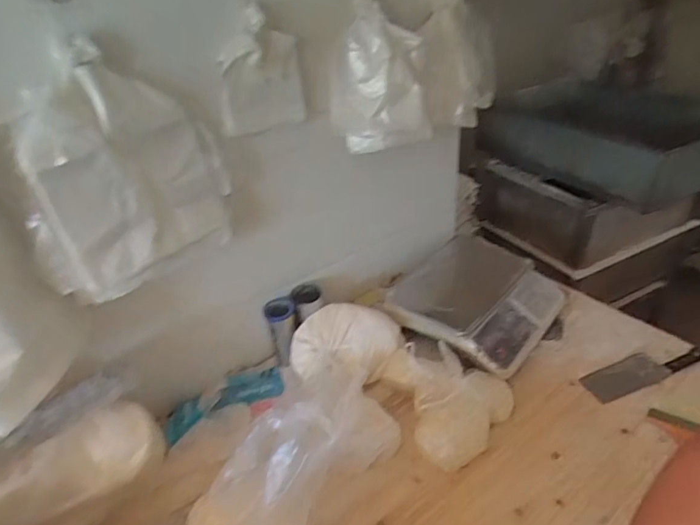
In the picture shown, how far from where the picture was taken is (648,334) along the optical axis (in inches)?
42.80

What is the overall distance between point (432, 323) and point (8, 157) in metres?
0.82

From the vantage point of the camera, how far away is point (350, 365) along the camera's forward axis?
3.301 ft

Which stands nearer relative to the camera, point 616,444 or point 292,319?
point 616,444

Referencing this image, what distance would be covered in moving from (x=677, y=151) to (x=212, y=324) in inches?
49.89

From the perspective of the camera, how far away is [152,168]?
0.74 metres

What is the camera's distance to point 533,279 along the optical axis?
3.817 ft

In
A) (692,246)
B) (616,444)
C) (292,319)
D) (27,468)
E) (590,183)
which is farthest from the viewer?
(692,246)

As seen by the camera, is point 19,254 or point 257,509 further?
point 257,509

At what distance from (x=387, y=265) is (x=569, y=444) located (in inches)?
22.38

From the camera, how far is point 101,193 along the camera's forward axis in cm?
69.5

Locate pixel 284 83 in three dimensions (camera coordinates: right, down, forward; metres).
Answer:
(-0.118, -0.320, 0.856)

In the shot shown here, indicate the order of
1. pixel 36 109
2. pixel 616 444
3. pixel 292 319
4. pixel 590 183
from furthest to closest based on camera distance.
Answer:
pixel 590 183 → pixel 292 319 → pixel 616 444 → pixel 36 109

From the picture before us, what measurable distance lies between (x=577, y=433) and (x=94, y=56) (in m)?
1.01

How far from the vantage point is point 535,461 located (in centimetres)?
86.5

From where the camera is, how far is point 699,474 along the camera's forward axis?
381mm

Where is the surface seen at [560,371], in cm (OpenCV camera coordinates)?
(44.3, 22.8, 102.7)

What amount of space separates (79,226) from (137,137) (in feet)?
0.51

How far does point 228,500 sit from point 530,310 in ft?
2.44

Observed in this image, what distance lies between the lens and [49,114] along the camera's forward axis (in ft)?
2.10

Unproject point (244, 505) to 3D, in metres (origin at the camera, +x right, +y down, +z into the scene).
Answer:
(-0.169, 0.390, 0.781)

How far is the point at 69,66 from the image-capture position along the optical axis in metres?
0.64
